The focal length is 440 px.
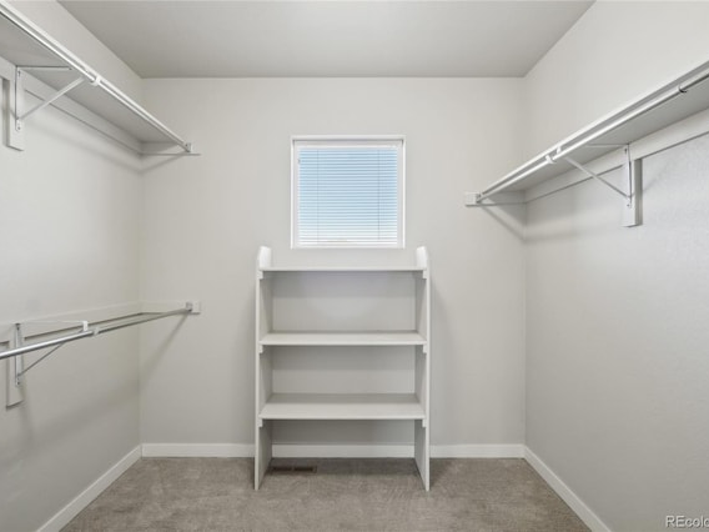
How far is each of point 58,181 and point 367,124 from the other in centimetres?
173

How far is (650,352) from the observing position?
5.34 feet

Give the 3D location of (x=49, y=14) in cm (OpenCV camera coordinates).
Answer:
(-136, -112, 192)

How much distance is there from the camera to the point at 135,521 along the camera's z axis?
2058 mm

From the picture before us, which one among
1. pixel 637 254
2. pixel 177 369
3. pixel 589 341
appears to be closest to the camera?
pixel 637 254

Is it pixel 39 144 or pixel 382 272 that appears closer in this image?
pixel 39 144

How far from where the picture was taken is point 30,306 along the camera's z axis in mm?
1769

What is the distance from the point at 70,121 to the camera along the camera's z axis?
2.04 metres

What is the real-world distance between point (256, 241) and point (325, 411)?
112 centimetres

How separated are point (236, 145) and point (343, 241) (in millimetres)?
919

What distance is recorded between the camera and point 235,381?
276 cm

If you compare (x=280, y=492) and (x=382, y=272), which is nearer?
(x=280, y=492)

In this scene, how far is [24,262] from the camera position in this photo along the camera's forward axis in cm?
174

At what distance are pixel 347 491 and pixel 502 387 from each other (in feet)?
3.79

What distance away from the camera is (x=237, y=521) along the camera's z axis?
206 cm

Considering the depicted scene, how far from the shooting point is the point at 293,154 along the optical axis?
283 cm

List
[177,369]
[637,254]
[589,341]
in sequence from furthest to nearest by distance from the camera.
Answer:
[177,369]
[589,341]
[637,254]

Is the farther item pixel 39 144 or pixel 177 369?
pixel 177 369

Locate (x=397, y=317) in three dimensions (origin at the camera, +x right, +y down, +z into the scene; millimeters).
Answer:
(273, 329, 2785)

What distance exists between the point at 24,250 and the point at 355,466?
80.3 inches

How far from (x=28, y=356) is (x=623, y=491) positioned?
97.2 inches

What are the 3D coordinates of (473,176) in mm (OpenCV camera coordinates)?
(757, -568, 2791)

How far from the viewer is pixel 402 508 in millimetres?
2173
